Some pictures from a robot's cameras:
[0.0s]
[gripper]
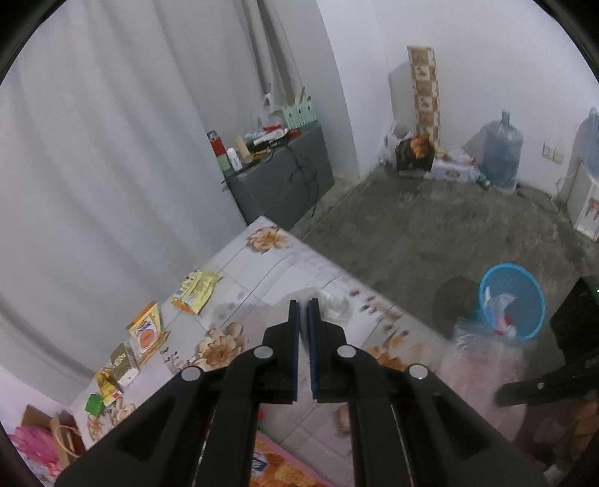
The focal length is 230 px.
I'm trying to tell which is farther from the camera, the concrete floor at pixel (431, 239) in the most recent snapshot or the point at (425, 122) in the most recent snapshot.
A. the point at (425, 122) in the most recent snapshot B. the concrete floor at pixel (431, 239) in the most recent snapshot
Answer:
A
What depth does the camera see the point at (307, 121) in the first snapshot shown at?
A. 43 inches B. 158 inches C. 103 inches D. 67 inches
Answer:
A
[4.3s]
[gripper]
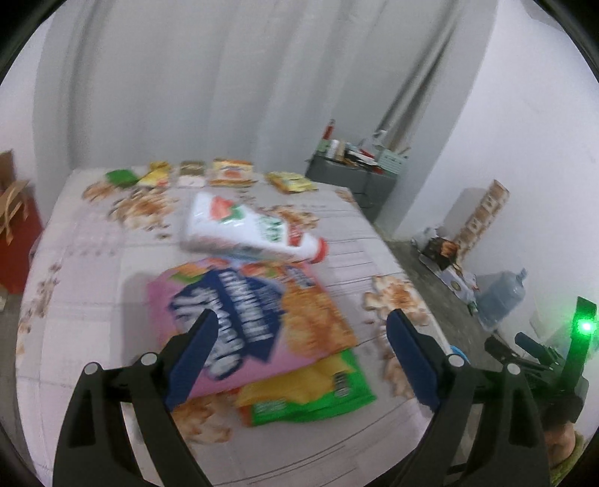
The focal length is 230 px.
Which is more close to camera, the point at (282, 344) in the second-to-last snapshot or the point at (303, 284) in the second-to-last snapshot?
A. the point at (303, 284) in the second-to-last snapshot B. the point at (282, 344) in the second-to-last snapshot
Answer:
B
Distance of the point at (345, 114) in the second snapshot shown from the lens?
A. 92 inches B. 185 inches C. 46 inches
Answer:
C
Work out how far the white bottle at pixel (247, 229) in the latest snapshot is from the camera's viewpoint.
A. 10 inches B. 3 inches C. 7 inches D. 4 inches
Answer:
A
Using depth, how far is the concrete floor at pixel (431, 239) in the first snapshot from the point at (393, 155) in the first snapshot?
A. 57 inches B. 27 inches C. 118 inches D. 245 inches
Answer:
B
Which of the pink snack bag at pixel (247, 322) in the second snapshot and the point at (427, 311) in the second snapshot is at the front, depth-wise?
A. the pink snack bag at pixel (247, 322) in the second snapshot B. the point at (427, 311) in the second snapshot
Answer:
A
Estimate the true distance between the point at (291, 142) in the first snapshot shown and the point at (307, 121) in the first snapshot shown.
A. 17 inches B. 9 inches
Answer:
B
